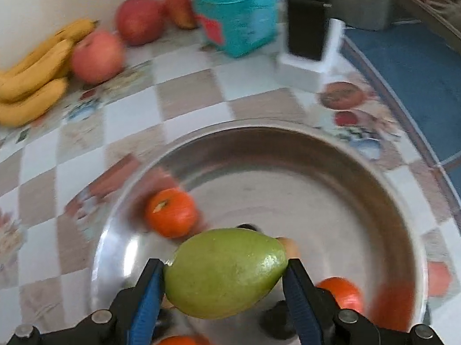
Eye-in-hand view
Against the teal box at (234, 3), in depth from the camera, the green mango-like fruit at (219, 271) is closer.
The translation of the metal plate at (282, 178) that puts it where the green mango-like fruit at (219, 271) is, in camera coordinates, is 2.0 inches left, 1.7 inches down and 4.3 inches back.
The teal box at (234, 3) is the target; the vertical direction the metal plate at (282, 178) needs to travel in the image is up.
